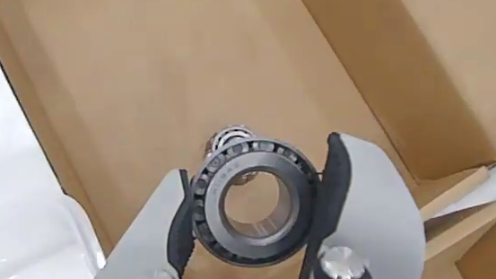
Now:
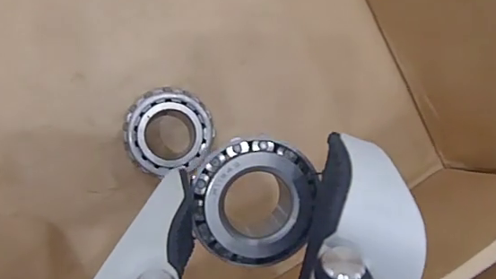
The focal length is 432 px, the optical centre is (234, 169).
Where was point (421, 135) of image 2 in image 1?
[398, 163]
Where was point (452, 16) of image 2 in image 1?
[403, 81]
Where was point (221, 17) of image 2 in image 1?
[266, 90]
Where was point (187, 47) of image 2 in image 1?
[245, 107]
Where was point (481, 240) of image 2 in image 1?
[433, 198]
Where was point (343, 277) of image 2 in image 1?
on the gripper
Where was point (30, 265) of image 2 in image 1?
hidden
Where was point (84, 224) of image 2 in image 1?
hidden
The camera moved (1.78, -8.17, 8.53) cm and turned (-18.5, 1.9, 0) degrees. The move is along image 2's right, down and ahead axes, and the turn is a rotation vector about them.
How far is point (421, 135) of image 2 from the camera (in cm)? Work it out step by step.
In image 1: (398, 163)
Lens distortion: small
Without the rotation = (398, 163) rotated by (18.5, -1.9, 0) degrees = (391, 19)
Parallax in y = 19 − 135 = -116 px
Pixels from centre = 19 − 169 = -150 px
Depth = (focal length × move down − pixels from centre × move ahead) ÷ parallax = (432 × (-8.17) − (-150) × 8.53) ÷ (-116) = (-3529.44 − (-1279.5)) ÷ (-116) = -2249.94 ÷ (-116) = 19.4 cm
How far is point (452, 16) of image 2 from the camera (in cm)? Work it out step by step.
In image 1: (403, 81)
Lens distortion: too large to triangulate
Depth by eye ≈ 15.5 cm
